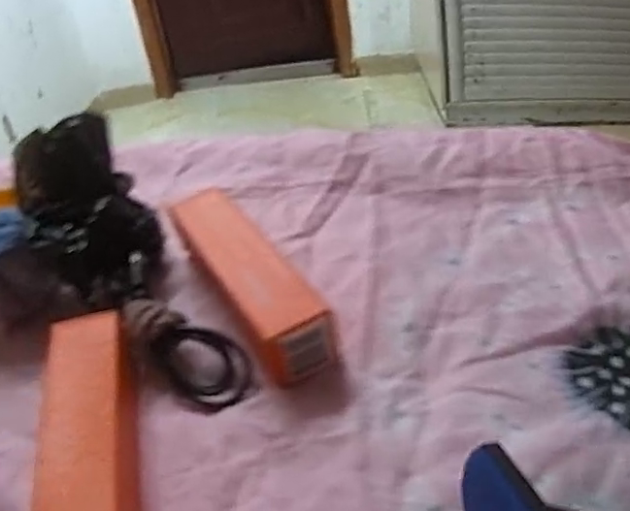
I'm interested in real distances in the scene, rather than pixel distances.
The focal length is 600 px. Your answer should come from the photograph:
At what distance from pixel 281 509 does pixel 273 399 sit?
0.134 feet

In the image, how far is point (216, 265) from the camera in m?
0.20

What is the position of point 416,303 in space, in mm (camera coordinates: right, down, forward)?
(36, 17, 210)

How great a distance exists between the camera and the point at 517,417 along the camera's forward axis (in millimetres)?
166

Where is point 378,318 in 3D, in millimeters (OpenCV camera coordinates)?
(22, 22, 207)

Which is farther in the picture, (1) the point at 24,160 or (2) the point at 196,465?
(1) the point at 24,160

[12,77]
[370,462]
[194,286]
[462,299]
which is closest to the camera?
[370,462]

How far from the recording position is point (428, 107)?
7.236 ft

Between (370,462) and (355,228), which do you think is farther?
(355,228)

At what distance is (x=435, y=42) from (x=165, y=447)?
2.00 m

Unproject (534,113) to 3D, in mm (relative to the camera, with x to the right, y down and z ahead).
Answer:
(786, -501, 1983)

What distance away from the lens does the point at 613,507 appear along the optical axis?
136 mm

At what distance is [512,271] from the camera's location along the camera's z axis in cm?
21.8

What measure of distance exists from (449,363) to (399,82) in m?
2.38

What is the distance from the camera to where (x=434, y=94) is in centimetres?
217.9

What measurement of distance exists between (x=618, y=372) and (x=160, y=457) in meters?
0.15

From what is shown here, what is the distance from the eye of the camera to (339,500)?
151mm

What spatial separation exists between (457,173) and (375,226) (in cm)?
5.3

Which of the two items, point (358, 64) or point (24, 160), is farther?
point (358, 64)

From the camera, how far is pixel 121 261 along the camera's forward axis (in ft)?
0.72

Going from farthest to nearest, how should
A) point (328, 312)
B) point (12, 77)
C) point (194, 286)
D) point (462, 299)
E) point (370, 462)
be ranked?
1. point (12, 77)
2. point (194, 286)
3. point (462, 299)
4. point (328, 312)
5. point (370, 462)

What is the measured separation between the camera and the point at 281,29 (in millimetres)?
2495

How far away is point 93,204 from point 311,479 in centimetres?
13.5
